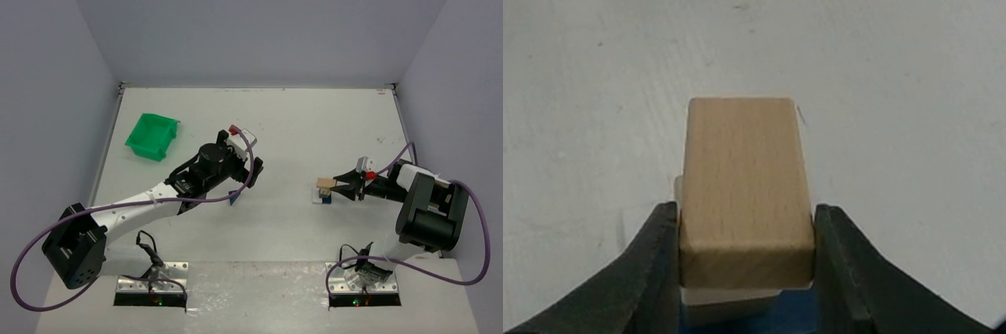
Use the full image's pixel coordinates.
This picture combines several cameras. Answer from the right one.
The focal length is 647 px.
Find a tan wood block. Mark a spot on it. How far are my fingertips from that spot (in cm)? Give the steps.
Where the fingertips would meet: at (754, 206), depth ≈ 14.9 cm
Tan wood block: at (746, 184), depth ≈ 15.2 cm
Ahead = object depth − fingertip depth = 15.2 − 14.9 = 0.3 cm
Right of the fingertips ≈ -0.2 cm
Down from the fingertips ≈ -0.5 cm
Straight-line distance = √(ahead² + right² + down²) = √(0.3² + (-0.2)² + (-0.5)²) = 0.6 cm
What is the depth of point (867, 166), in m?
0.268
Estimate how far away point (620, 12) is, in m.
0.291
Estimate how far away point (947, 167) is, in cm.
27.2
